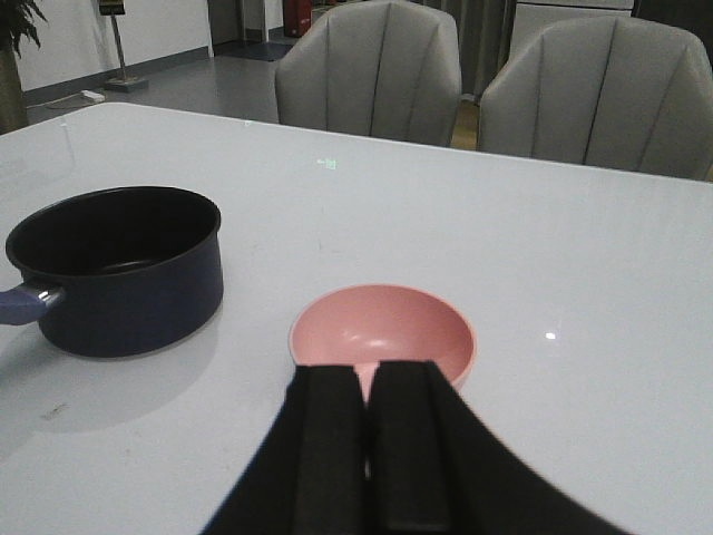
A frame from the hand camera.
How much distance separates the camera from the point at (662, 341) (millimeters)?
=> About 490 mm.
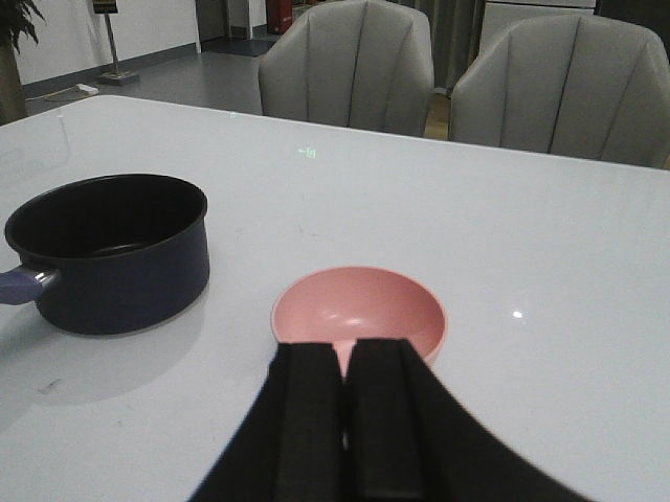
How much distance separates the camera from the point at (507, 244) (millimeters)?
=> About 606 mm.
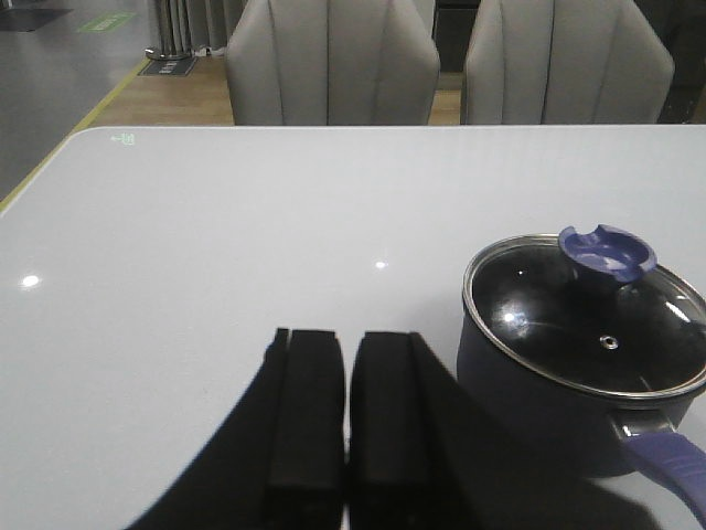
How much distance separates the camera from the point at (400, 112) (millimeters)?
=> About 1265 mm.
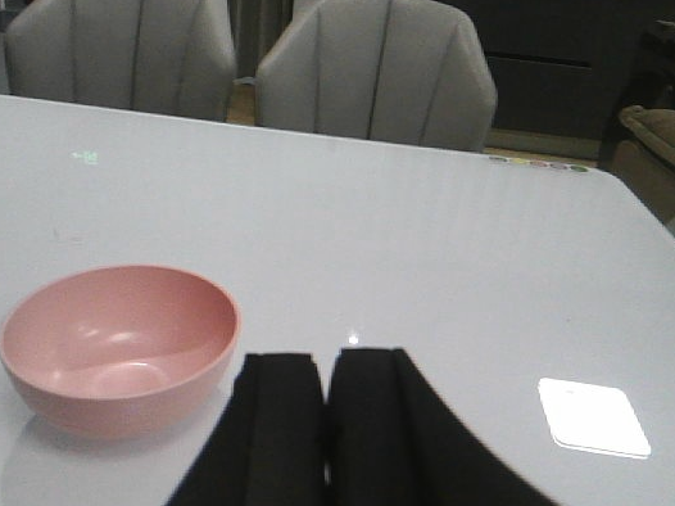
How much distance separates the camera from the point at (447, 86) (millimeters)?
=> About 1226 mm.
